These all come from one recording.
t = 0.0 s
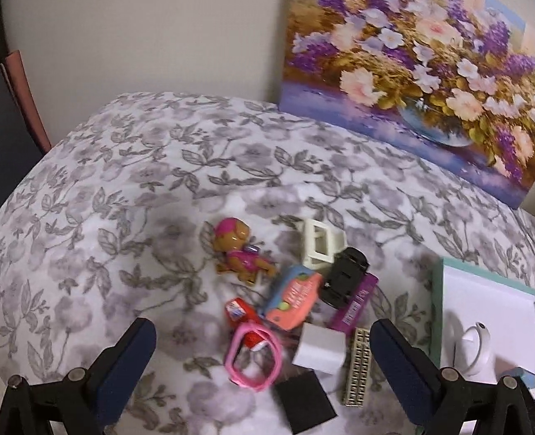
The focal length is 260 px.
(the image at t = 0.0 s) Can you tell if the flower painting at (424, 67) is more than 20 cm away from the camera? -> yes
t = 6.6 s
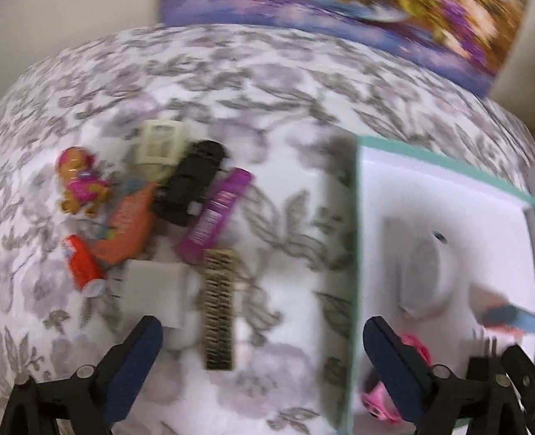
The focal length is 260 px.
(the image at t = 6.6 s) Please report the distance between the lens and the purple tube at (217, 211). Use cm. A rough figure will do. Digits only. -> 18
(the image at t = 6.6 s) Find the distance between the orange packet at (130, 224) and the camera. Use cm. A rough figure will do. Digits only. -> 16
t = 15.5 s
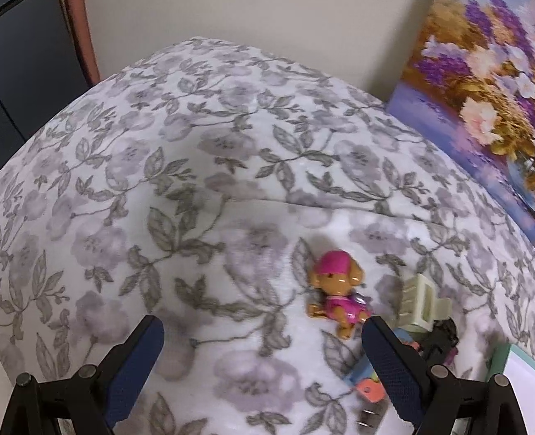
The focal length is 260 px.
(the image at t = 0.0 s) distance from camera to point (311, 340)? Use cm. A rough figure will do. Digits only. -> 20
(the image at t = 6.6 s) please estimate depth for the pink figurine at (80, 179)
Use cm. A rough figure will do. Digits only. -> 18
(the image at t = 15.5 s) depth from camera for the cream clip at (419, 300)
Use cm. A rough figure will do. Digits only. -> 20
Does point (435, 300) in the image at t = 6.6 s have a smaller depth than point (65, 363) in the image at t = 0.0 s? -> yes
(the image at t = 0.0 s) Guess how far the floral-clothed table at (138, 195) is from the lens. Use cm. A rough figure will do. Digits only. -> 34
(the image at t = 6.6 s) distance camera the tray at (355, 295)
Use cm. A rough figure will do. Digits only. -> 15
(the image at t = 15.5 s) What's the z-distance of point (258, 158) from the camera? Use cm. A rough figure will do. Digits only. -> 30
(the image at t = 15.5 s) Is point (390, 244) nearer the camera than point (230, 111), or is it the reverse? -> point (390, 244)
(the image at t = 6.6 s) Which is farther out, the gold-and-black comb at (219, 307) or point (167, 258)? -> point (167, 258)
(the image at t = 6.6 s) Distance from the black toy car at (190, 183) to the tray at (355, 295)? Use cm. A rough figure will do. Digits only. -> 14
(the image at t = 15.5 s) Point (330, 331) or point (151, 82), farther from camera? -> point (151, 82)
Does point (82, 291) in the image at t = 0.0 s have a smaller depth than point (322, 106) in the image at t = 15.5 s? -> yes
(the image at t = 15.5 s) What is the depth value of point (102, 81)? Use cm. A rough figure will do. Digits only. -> 40
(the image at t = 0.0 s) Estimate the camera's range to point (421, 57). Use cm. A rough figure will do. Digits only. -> 32
